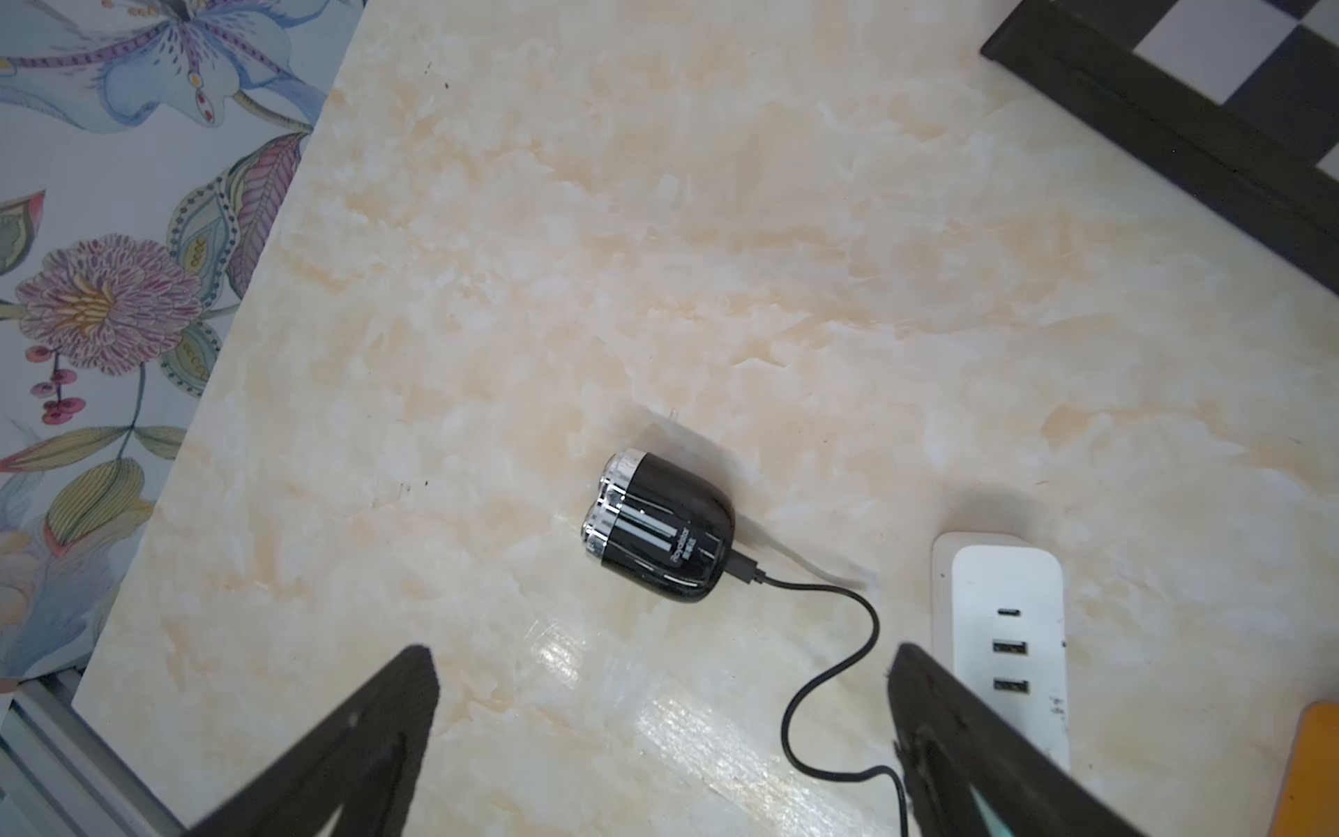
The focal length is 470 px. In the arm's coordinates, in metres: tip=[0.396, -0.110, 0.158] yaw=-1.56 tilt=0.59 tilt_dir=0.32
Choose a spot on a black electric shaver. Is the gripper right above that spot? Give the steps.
Black electric shaver: pixel (659, 536)
Where the gripper would land: (717, 551)
Error right in the picture ≈ -0.026 m
Error up in the picture ≈ 0.006 m
Picture right, in the arm's axes = (cos(yaw), sin(yaw)) = (cos(-1.56), sin(-1.56)) = (0.011, -1.000)
Picture up, in the arm's axes = (-sin(yaw), cos(yaw)) = (1.000, 0.011)
Move = error right × picture right + error up × picture up = -0.026 × (0.011, -1.000) + 0.006 × (1.000, 0.011) = (0.006, 0.026) m
New position = tip + move = (0.396, -0.110) + (0.006, 0.026) = (0.402, -0.084) m
Distance to move = √(0.006² + 0.026²) = 0.027 m
Lined up (within 0.02 m)? 0.027 ≥ 0.02, so no
